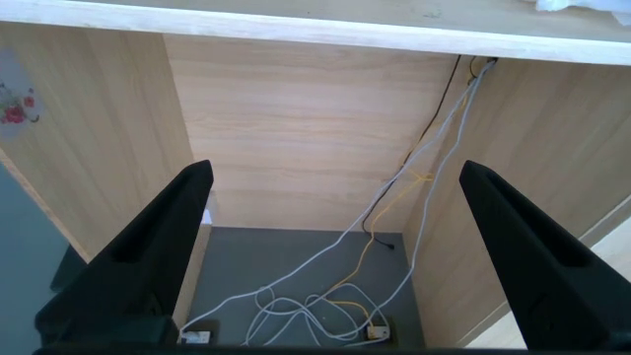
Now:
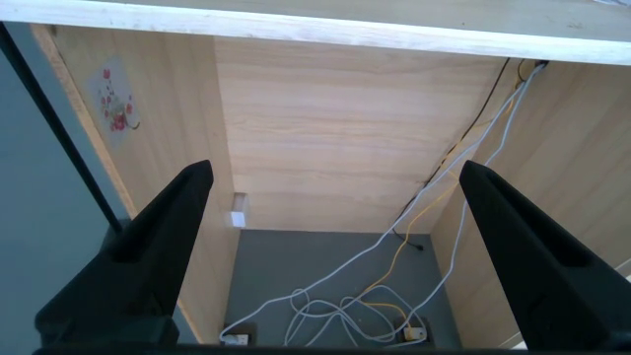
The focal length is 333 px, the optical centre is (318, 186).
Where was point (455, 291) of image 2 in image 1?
[420, 290]
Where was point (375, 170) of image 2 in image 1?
[339, 167]
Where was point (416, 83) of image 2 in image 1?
[370, 80]
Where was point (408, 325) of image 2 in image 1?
[370, 324]
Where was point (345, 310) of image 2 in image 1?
[309, 308]
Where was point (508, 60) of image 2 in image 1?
[459, 57]
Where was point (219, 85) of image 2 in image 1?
[174, 82]
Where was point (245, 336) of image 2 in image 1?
[206, 333]
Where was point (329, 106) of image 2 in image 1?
[286, 103]
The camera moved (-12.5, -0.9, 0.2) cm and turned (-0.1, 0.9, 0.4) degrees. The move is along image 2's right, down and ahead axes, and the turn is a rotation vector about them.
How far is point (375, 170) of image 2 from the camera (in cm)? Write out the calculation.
In image 1: (339, 167)
Lens distortion: small
With the camera's turn undone = (339, 167) rotated by (0.1, -0.9, -0.4) degrees = (334, 166)
Shift in x = 334 − 375 = -41 px
Pixels from centre = 334 − 318 = 16 px
Depth = (focal length × move right − pixels from centre × move ahead) / shift = (333 × (-12.5) − 16 × 0.2) / (-41) = (-4162.5 − 3.2) / (-41) = -4165.7 / (-41) = 101.6 cm
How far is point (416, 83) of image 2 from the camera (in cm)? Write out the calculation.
In image 1: (370, 80)
Lens distortion: small
With the camera's turn undone = (370, 80) rotated by (0.1, -0.9, -0.4) degrees = (364, 79)
Shift in x = 364 − 416 = -52 px
Pixels from centre = 364 − 318 = 46 px
Depth = (focal length × move right − pixels from centre × move ahead) / shift = (333 × (-12.5) − 46 × 0.2) / (-52) = (-4162.5 − 9.2) / (-52) = -4171.7 / (-52) = 80.2 cm
